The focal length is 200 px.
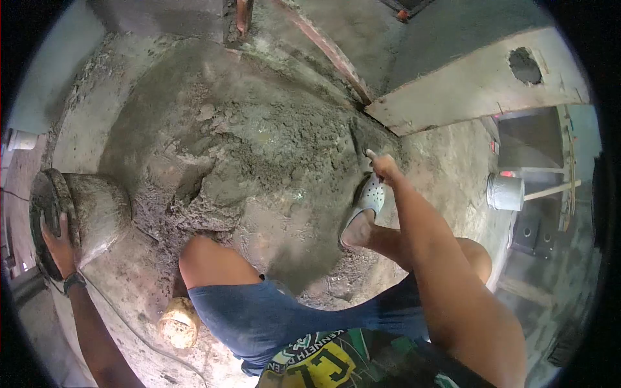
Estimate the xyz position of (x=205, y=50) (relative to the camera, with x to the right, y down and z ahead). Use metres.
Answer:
(-0.388, -0.601, 0.550)

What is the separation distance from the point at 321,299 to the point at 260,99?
31.10 inches

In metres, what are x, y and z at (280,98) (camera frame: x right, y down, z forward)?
(-0.078, -0.357, 0.623)

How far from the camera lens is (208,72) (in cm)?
56.0

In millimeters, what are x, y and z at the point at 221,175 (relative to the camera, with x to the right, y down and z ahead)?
(-235, -76, 536)

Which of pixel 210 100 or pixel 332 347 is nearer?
pixel 332 347

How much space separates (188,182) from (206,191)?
11.6 centimetres

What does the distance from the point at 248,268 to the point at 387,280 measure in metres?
0.759

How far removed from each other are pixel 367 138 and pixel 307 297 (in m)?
0.653

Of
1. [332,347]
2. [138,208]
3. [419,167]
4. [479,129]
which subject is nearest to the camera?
[332,347]

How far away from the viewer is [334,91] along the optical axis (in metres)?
0.705

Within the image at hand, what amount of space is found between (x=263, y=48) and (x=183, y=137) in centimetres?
47.5

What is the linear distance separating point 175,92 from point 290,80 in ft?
1.438

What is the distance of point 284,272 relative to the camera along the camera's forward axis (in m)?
0.690

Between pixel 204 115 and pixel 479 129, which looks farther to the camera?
pixel 479 129

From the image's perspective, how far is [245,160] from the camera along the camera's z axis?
1.967 feet

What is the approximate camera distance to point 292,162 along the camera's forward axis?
0.646m

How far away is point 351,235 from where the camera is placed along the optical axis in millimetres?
670

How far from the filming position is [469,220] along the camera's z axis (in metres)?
1.082

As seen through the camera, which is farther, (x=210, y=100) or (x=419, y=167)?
(x=419, y=167)

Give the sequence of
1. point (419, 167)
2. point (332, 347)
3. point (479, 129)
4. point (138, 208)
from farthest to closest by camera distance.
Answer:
point (479, 129) → point (419, 167) → point (138, 208) → point (332, 347)

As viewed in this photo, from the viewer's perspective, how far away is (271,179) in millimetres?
638

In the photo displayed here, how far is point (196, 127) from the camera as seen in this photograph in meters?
0.559
